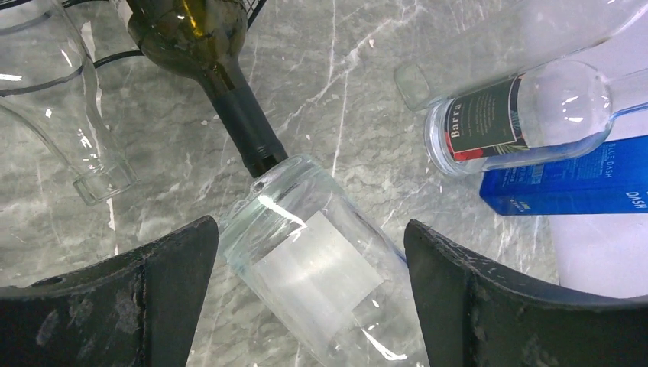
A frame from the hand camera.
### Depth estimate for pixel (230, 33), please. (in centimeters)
21.3

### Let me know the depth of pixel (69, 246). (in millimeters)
209

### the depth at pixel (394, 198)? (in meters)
0.359

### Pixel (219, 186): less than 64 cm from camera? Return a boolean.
True

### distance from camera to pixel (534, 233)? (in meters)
0.510

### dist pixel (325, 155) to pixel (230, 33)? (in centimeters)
14.0

